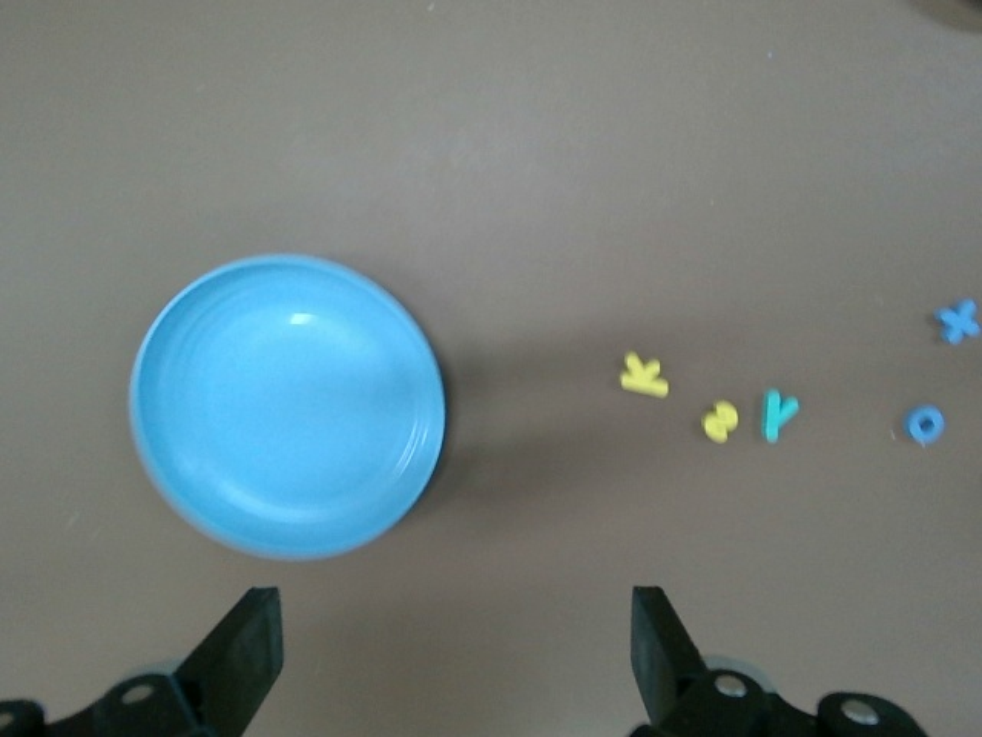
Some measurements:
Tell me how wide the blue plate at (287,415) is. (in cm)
About 19.7cm

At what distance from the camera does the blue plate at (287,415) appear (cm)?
About 39.6cm

